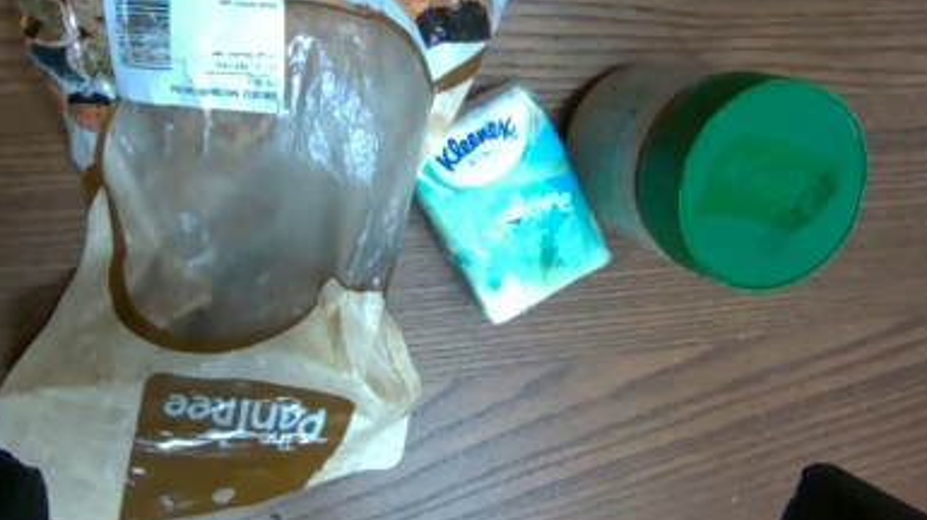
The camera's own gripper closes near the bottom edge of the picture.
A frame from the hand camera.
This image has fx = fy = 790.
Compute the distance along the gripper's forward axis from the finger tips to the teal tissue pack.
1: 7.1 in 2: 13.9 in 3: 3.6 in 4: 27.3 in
1: 7.1 in
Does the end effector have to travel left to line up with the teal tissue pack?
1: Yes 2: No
2: No
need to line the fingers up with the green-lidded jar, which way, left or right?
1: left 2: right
2: right
